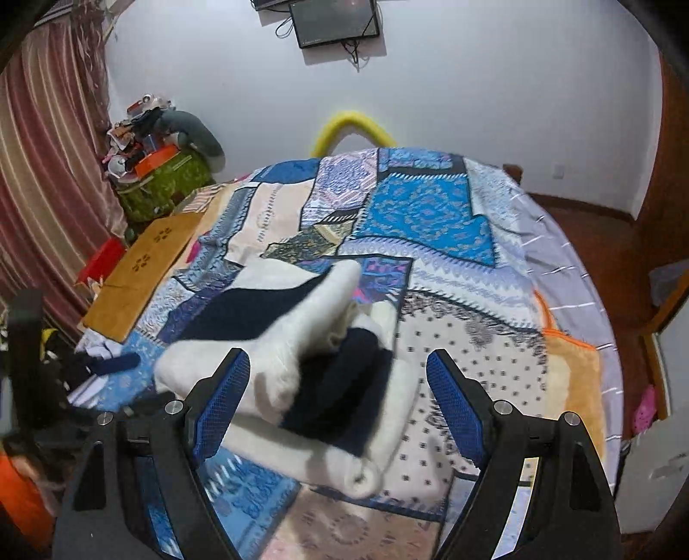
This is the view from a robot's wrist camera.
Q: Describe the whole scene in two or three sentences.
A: A bed with a patterned patchwork cover stands in a room with pale walls, and a bulky folded cloth lies on top of it. A striped curtain hangs on the left near a pile of assorted items, and a screen is mounted high on the wall. Two dark gripper fingers reach in from the bottom of the view.
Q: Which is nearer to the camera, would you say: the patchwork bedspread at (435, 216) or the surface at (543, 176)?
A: The patchwork bedspread at (435, 216).
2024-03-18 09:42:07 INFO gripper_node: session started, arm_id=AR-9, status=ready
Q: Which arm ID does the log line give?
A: The log line gives the arm ID as AR-9.
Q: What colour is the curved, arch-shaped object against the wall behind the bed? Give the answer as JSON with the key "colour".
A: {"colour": "yellow"}
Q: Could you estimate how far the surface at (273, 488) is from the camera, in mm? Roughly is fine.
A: Around 177 mm.
